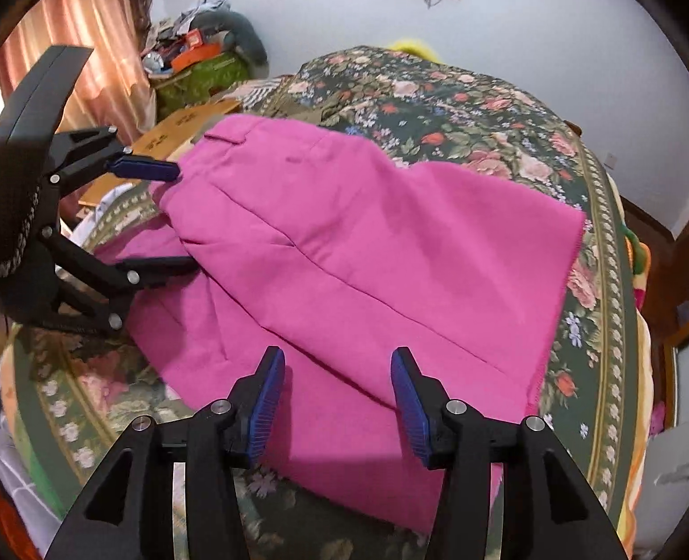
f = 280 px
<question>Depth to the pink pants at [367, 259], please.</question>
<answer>Around 16.8 centimetres</answer>
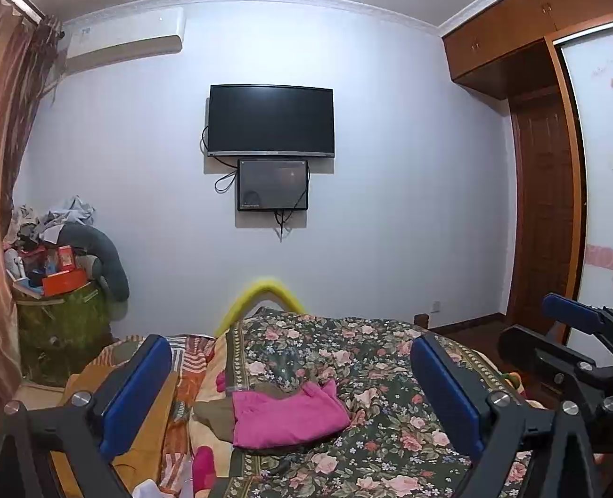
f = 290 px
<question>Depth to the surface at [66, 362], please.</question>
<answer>Around 104.9 centimetres</answer>
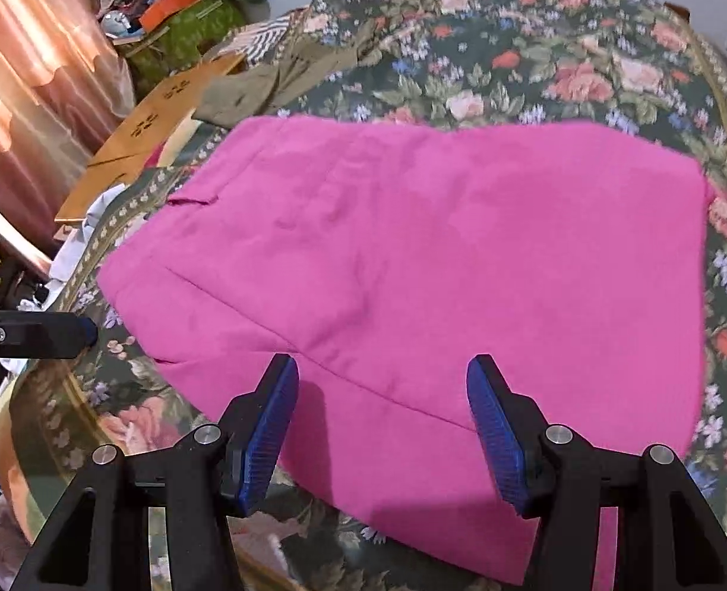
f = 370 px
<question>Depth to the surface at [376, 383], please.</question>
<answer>Around 14.6 centimetres</answer>
